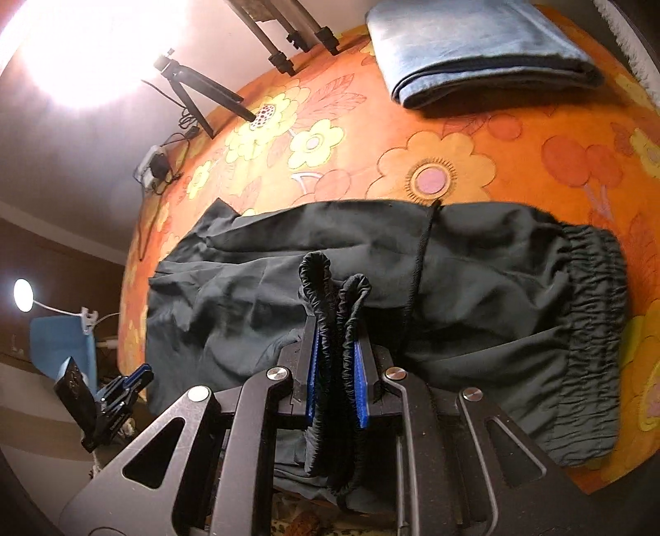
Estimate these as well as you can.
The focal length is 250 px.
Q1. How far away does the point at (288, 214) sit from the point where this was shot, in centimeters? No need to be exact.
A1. 19 centimeters.

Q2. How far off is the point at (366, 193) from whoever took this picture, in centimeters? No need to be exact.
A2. 20 centimeters.

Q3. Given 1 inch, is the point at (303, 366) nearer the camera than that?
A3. No.

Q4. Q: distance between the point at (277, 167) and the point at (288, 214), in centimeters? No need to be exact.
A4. 11 centimeters.

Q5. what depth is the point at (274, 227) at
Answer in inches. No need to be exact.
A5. 8 inches.

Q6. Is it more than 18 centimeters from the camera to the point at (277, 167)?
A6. Yes.

